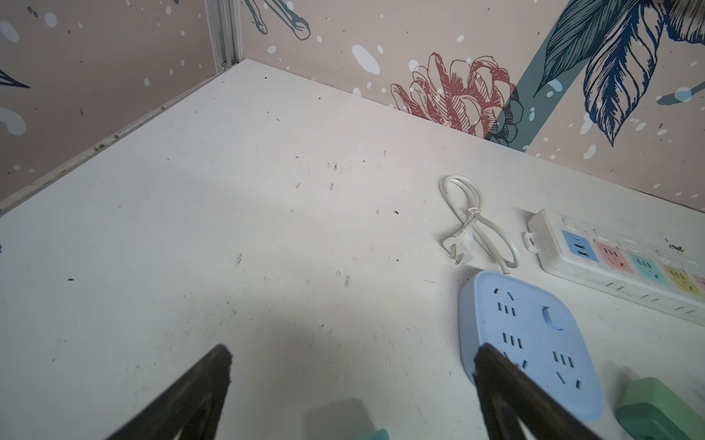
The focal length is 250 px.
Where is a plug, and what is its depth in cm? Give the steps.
Location: (459, 243)
Edges: (450, 255), (473, 238)
Apparent size = sqrt((473 - 450)^2 + (255 - 238)^2) = 29 px
Physical size ≈ 3.1 cm
Distance from the camera = focal length * physical size / apparent size = 250 * 3.1 / 29 = 26.7 cm
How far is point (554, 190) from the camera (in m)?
0.42
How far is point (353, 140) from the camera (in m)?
0.38
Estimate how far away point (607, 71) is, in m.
0.41
